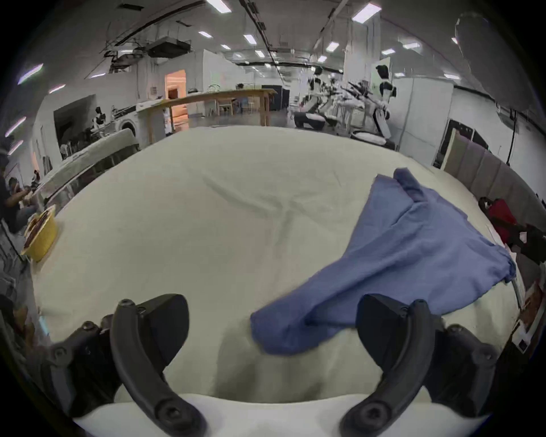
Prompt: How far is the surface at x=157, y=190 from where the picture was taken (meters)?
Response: About 0.284 m from the camera.

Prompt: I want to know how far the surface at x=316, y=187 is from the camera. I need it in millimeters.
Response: Depth: 309 mm.

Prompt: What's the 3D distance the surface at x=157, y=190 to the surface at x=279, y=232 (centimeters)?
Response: Close to 27.8 cm.

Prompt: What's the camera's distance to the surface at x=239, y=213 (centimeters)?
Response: Looks like 23.3 cm.

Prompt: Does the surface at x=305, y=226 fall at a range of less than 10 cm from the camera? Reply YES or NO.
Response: NO

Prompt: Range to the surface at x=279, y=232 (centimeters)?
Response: Maybe 20.8 cm.

